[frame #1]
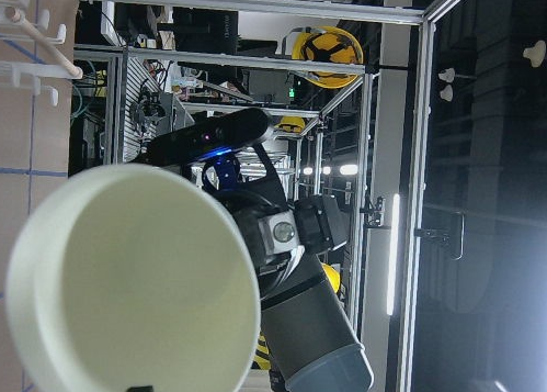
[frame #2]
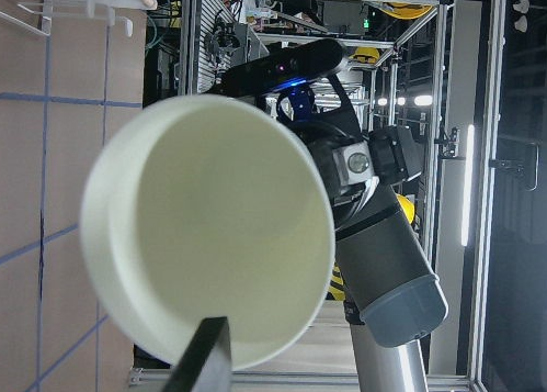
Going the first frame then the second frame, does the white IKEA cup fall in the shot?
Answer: No.
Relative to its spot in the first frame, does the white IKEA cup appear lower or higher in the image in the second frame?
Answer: Higher.
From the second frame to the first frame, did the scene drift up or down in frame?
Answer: Down.
